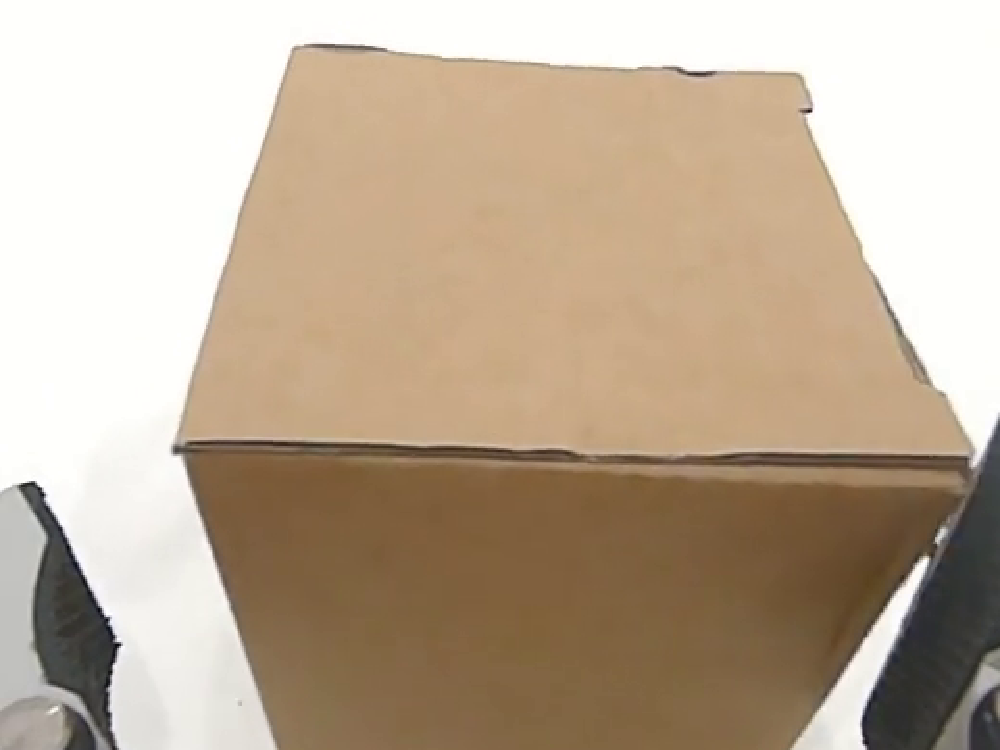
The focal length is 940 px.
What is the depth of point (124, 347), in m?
0.217
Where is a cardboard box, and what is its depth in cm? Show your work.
Location: (568, 443)
Edge pixels: (189, 403), (969, 449)
Size in the image = sqrt((969 - 189)^2 + (449 - 403)^2) = 781 px
True size: about 7.7 cm
Depth = focal length * true size / size in the image = 940 * 7.7 / 781 = 9.3 cm
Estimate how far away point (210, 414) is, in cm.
8.9
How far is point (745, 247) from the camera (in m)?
0.114
